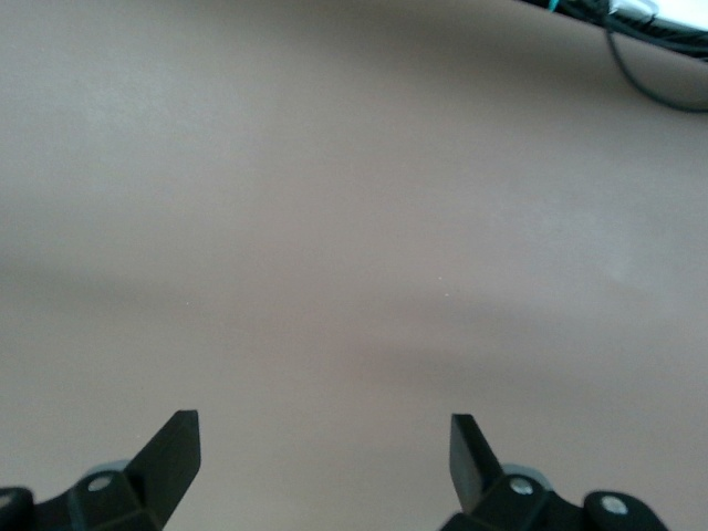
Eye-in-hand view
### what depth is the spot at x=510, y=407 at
57.9 centimetres

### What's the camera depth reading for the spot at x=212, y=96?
49.3 centimetres

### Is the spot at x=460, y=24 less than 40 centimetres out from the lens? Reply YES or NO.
NO

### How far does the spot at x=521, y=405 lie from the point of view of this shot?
58.0 centimetres

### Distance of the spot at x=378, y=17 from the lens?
49.0 centimetres

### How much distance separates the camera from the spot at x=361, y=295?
54.2 centimetres

